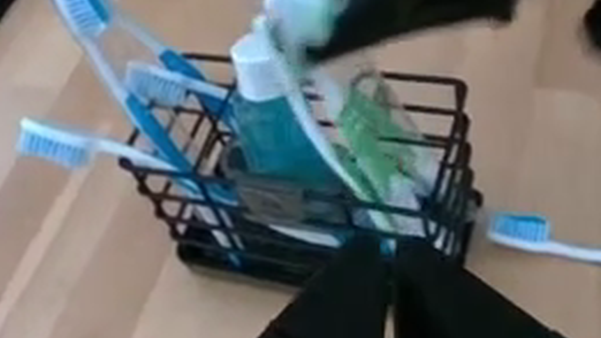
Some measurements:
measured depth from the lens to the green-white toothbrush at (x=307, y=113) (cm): 28.7
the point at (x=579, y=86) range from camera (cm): 44.7
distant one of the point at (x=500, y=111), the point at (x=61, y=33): point at (x=61, y=33)
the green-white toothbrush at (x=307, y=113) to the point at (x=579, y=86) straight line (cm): 23.3
